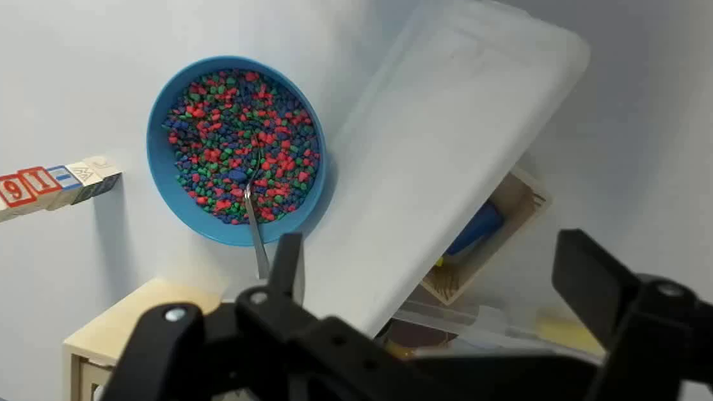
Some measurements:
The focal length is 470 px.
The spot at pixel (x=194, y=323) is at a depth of 10.5cm.
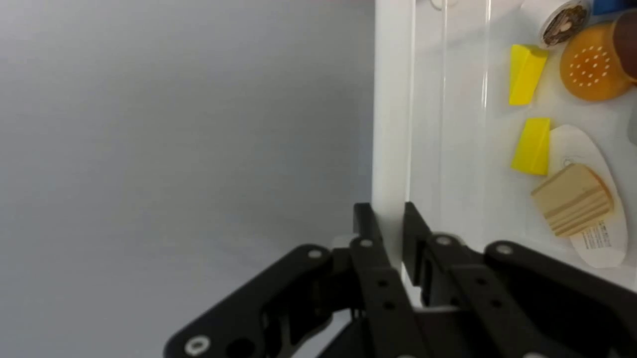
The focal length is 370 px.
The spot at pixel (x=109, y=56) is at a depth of 46.6cm.
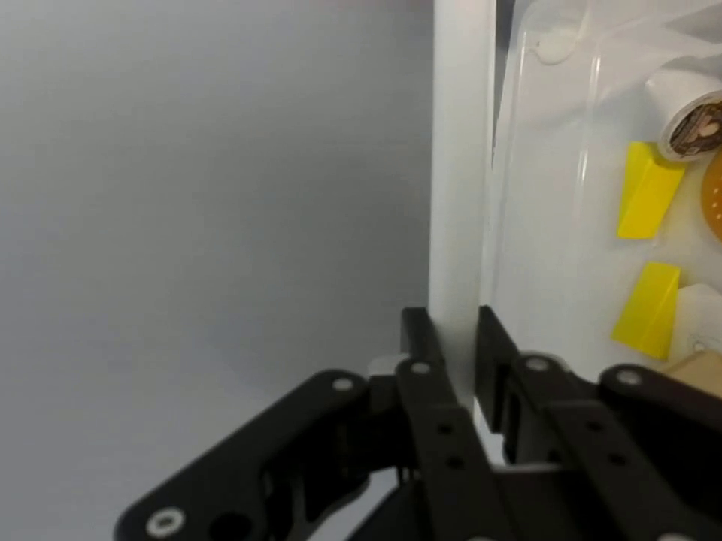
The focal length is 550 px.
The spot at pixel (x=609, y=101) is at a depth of 43.0cm.
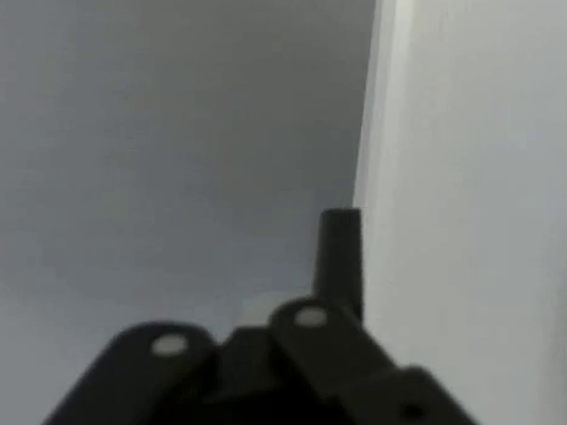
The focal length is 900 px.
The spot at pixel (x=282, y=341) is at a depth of 12.0cm.
